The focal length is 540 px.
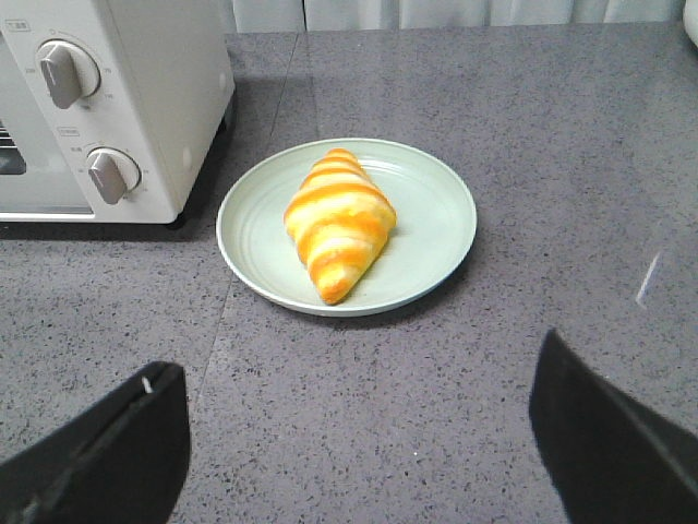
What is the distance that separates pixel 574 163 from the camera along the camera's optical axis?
484 mm

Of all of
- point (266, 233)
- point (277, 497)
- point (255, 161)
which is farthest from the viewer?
point (255, 161)

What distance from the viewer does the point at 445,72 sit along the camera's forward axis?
62.0 cm

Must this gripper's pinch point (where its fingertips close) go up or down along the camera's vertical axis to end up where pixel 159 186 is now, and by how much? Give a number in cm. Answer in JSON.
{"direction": "up", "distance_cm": 7.7}

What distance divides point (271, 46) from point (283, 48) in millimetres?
17

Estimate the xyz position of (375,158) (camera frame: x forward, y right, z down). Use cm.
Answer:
(47.7, 2.7, -8.0)

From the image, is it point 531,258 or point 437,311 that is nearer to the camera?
point 437,311

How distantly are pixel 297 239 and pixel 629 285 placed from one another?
23.7 cm

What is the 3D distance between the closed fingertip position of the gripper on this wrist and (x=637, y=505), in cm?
5.5

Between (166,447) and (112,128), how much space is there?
297 millimetres

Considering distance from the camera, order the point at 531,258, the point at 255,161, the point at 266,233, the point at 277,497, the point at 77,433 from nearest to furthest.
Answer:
the point at 77,433 < the point at 277,497 < the point at 531,258 < the point at 266,233 < the point at 255,161

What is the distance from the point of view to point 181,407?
0.11m

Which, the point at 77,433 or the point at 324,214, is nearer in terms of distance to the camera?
the point at 77,433

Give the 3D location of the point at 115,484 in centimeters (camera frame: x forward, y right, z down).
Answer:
(8.6, -3.7, 3.7)

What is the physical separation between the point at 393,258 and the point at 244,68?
36.9 centimetres

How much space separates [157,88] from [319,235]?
14.9 centimetres

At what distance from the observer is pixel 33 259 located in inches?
16.95

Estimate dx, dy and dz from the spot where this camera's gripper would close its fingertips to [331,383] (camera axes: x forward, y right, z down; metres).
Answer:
(0.220, -0.012, 0.052)

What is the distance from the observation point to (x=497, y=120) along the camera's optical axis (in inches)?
21.29

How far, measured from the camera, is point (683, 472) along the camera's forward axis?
2.74 inches

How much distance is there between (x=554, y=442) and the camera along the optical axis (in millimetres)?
104

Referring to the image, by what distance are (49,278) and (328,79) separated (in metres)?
0.37

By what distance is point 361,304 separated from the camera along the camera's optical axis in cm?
37.5

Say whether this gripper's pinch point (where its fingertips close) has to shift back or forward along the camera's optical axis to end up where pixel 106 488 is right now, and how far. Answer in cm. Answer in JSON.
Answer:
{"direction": "back", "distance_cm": 3.3}

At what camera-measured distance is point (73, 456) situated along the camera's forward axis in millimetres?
78

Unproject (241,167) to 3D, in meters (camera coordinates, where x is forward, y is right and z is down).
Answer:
(0.507, -0.098, -0.077)

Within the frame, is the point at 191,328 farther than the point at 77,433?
Yes
